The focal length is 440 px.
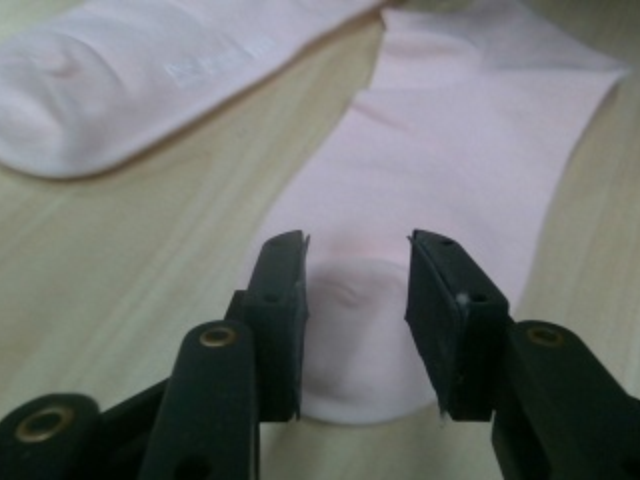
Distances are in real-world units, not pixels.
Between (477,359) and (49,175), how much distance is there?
14.5 cm

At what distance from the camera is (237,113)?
16.4 centimetres

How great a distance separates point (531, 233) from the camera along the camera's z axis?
0.152 meters

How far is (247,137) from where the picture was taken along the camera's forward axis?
0.160 m

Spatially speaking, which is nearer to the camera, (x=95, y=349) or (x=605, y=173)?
(x=95, y=349)

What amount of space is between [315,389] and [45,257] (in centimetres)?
9.3

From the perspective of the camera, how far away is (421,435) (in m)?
0.122

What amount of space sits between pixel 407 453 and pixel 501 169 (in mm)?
105

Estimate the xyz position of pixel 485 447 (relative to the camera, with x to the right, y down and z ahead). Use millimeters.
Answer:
(47, 59, 122)

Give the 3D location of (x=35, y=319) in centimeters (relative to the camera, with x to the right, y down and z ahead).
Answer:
(-8.4, 2.3, 12.6)

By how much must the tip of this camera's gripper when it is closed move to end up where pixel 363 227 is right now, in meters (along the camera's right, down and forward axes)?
(0.006, -0.006, 0.035)

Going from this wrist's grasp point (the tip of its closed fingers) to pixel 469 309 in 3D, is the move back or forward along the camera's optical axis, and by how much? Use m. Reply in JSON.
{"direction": "back", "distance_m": 0.039}

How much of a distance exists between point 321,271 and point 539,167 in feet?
0.309

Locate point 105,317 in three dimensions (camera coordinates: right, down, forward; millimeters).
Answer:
(-64, 23, 128)

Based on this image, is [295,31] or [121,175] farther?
[295,31]

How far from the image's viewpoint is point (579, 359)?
65mm

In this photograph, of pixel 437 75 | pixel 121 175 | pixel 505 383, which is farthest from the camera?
pixel 437 75

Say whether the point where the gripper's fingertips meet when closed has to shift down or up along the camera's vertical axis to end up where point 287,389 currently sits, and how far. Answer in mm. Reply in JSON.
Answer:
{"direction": "down", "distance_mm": 24}

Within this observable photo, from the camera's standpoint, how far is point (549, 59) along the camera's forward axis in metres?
0.191

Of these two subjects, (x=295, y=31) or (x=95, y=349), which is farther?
(x=295, y=31)

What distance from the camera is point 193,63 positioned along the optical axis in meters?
0.173

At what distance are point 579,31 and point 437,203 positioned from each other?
0.126m

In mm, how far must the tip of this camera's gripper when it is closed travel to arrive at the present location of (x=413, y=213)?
47

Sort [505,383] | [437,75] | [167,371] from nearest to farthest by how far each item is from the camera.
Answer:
1. [505,383]
2. [167,371]
3. [437,75]

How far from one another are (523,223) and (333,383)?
8.8 cm

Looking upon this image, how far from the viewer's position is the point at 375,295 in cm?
13.8

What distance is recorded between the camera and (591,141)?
6.81 inches
